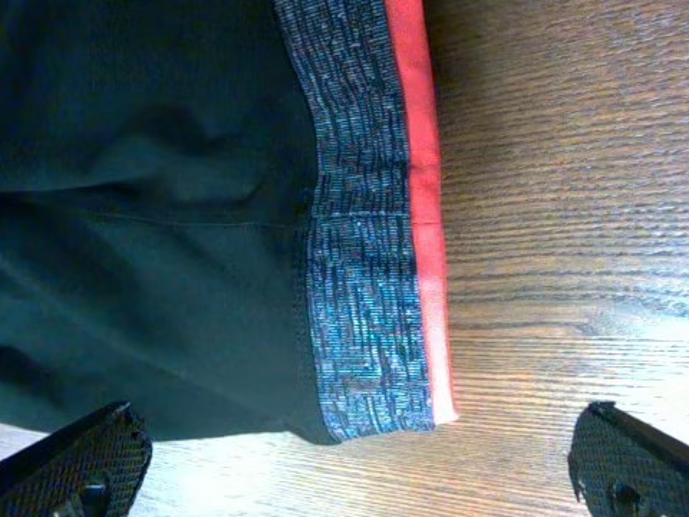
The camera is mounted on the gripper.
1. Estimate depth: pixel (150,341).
20.5 cm
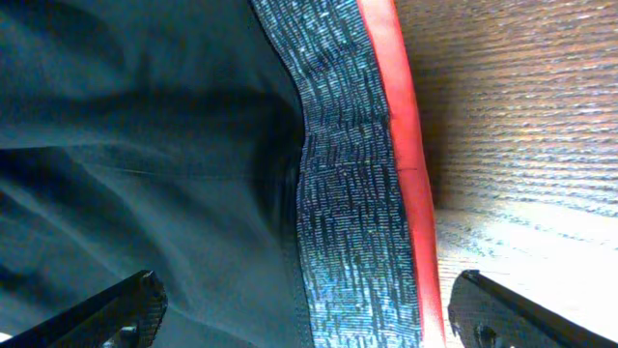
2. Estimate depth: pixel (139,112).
15.5 cm
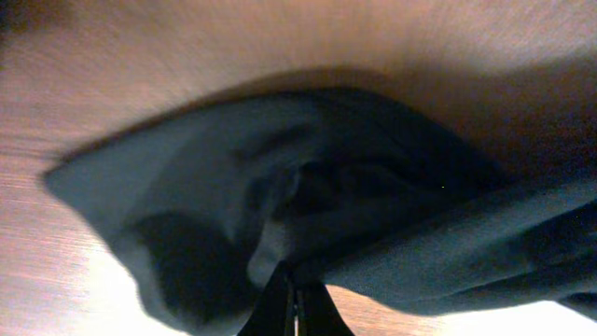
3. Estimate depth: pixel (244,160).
14.5 cm
